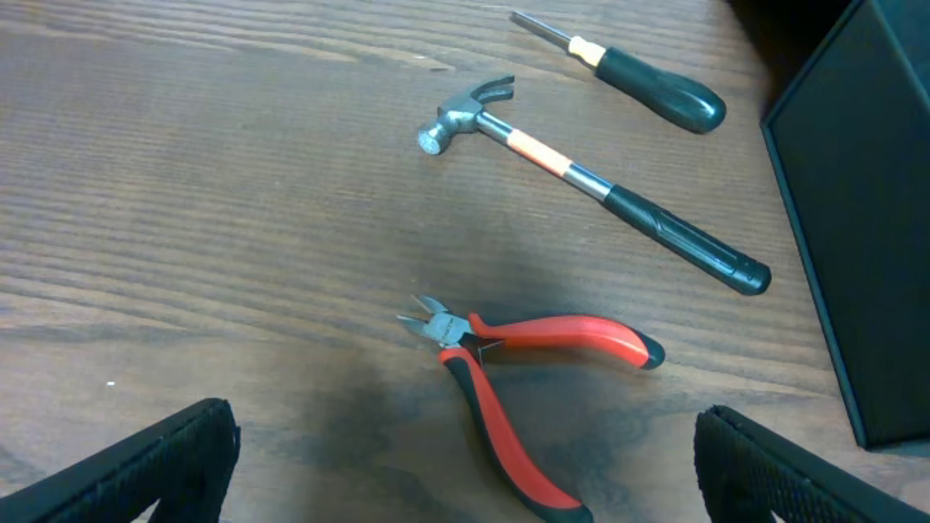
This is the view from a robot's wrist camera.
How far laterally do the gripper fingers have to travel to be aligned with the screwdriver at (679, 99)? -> right: 12 cm
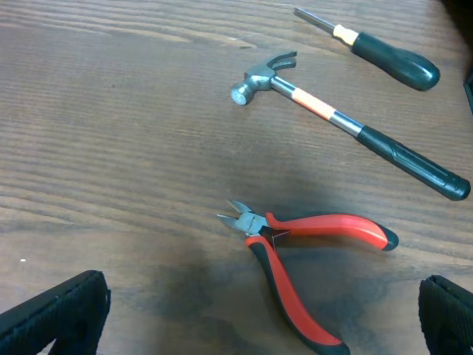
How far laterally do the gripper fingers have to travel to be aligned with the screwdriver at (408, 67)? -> right: 12 cm
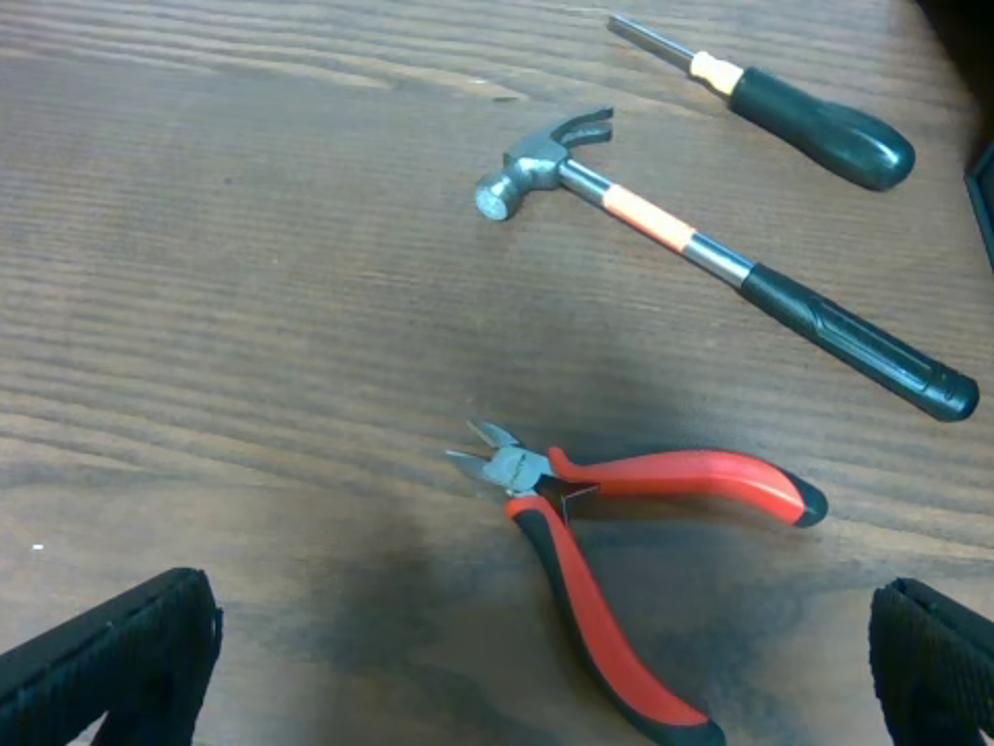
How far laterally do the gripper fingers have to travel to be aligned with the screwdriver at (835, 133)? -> right: 11 cm
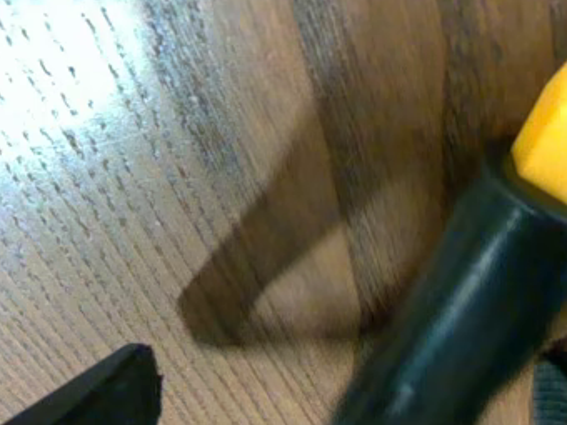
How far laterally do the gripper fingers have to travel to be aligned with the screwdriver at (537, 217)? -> right: 2 cm
